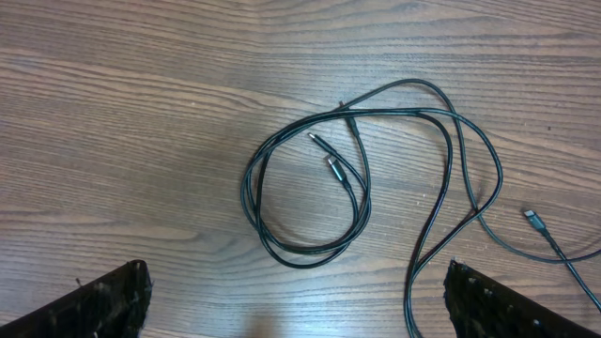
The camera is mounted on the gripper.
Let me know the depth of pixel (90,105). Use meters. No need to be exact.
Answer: Approximately 0.32 meters.
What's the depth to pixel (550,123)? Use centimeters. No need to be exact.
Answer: Approximately 34 centimeters.
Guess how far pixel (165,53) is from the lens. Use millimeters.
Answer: Approximately 319 millimeters.
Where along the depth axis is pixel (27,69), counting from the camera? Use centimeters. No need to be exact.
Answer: Approximately 32 centimeters.
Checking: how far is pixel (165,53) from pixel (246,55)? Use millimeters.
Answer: Approximately 85 millimeters.
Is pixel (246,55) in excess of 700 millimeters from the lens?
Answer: No.
